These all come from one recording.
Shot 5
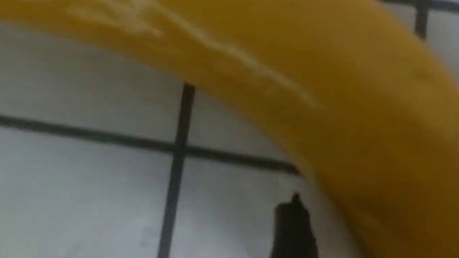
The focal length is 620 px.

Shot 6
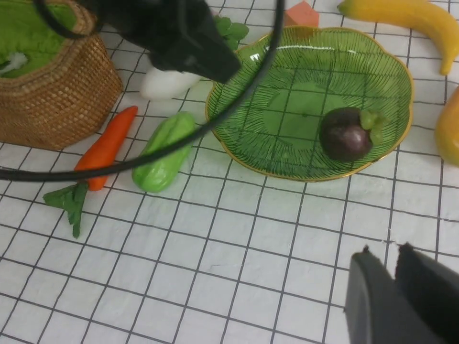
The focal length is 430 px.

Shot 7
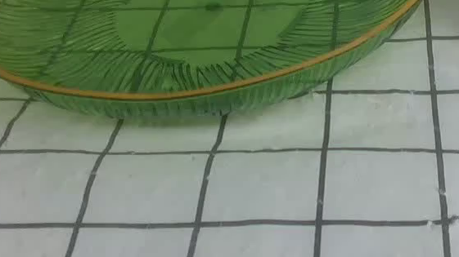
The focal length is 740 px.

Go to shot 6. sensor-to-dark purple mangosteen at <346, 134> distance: 48.9 cm
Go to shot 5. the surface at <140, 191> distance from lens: 16.0 cm
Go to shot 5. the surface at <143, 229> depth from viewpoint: 15.9 cm
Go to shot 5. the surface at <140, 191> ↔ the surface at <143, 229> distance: 1.0 cm
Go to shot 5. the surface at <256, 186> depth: 16.1 cm
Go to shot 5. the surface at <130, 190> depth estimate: 16.0 cm
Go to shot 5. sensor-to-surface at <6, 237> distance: 15.8 cm
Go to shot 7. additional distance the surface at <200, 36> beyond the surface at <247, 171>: 8.2 cm
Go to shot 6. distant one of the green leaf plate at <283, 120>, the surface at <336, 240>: The green leaf plate at <283, 120>
